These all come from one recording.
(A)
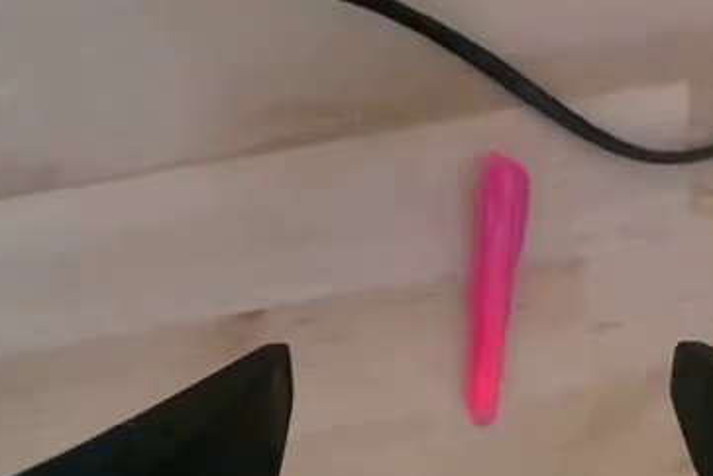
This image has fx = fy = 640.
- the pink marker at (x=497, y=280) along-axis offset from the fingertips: 0.08 meters
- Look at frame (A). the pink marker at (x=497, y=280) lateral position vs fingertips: 0.01 meters to the right
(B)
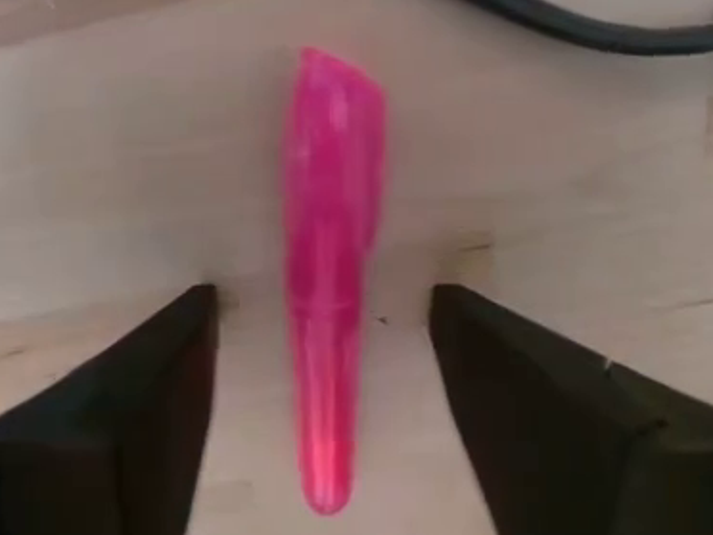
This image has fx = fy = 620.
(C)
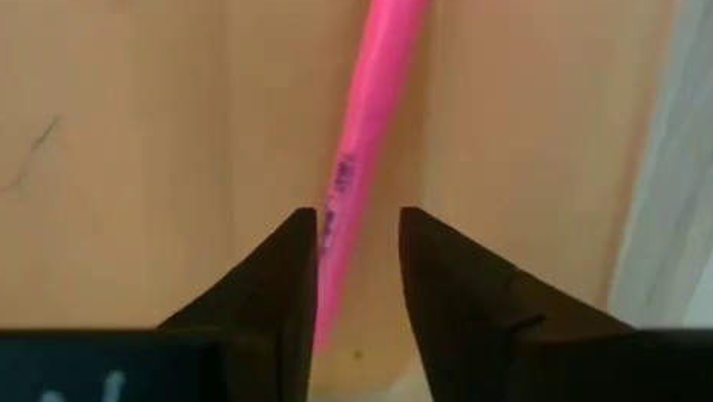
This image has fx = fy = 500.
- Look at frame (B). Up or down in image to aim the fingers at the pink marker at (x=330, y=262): up
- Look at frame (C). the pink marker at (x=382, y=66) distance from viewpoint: 0.11 meters
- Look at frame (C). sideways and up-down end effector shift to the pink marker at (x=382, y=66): 0.00 meters to the right, 0.04 meters up
